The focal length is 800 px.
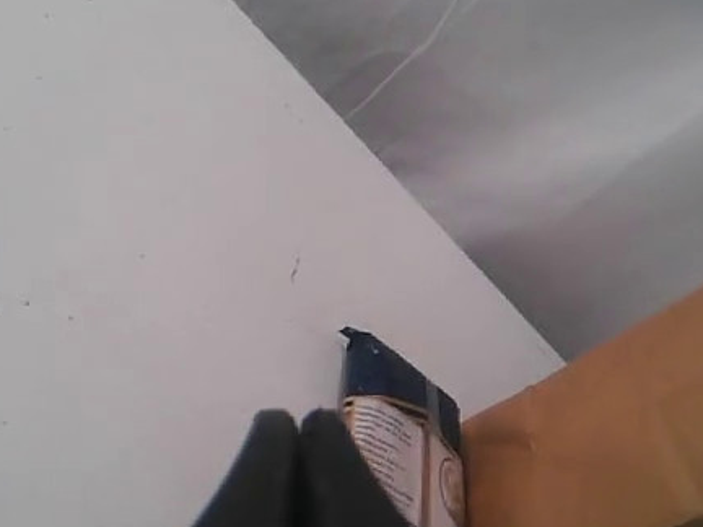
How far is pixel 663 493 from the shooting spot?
1.179 ft

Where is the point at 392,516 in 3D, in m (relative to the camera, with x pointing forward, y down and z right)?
(0.088, 0.027, 0.004)

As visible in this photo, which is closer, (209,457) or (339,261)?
(209,457)

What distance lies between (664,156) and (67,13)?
55.5cm

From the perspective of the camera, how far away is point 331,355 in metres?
0.464

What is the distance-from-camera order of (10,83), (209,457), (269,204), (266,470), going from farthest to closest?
1. (269,204)
2. (10,83)
3. (209,457)
4. (266,470)

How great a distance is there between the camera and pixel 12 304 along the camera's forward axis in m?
0.302

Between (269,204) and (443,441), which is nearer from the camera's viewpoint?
(443,441)

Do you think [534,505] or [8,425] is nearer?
[8,425]

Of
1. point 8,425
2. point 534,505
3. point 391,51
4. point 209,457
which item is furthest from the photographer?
point 391,51

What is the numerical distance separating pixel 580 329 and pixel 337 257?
0.419 metres

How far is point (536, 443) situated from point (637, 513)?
3.24 inches

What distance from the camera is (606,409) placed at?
419 mm

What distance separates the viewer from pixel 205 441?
0.343 m

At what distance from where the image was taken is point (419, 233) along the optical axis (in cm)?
68.3

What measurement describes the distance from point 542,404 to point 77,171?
0.917 feet

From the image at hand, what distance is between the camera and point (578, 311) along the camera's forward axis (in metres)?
0.861

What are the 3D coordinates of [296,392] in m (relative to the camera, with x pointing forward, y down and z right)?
(0.418, 0.068, -0.029)

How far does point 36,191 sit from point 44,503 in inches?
5.73

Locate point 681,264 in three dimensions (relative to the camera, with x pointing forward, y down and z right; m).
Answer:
(0.815, 0.001, 0.319)

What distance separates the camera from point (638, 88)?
0.747 m

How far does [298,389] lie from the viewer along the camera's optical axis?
0.420 m

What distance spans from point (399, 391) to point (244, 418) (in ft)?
0.332
